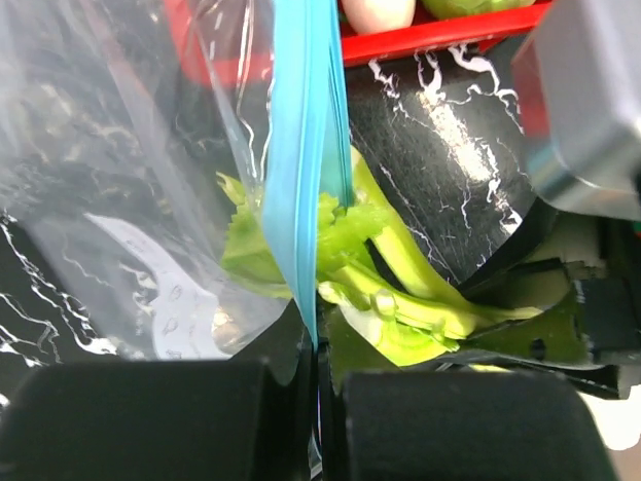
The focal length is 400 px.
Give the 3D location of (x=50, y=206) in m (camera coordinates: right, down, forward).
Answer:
(-0.204, -0.026, 0.301)

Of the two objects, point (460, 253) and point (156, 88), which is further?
point (460, 253)

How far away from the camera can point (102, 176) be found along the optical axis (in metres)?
0.302

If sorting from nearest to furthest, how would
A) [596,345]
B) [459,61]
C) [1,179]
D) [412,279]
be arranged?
[596,345], [412,279], [1,179], [459,61]

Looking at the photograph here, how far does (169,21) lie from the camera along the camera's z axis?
11.26 inches

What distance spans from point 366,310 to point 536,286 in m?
0.073

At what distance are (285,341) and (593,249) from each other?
0.113m

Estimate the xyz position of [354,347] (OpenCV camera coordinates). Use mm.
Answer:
(7, 23, 87)

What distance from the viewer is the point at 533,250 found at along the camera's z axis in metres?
0.145

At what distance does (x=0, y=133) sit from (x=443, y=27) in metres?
0.318

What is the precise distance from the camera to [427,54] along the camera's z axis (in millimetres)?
336

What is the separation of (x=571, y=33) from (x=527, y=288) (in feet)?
0.396

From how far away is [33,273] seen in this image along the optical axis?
0.306 meters

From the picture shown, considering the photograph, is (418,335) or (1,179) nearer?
(418,335)

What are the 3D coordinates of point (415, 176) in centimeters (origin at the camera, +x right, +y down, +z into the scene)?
(8.2, -5.5, 34.6)

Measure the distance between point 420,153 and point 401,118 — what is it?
3.4 centimetres

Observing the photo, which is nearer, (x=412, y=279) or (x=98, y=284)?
(x=412, y=279)

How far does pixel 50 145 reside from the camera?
0.295 m

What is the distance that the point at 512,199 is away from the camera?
0.363 meters

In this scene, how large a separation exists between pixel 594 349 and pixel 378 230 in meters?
0.080

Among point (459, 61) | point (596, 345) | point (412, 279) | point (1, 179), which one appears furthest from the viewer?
point (459, 61)

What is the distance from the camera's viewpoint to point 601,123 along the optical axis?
61mm

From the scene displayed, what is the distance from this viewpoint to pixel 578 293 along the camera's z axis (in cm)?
10.6
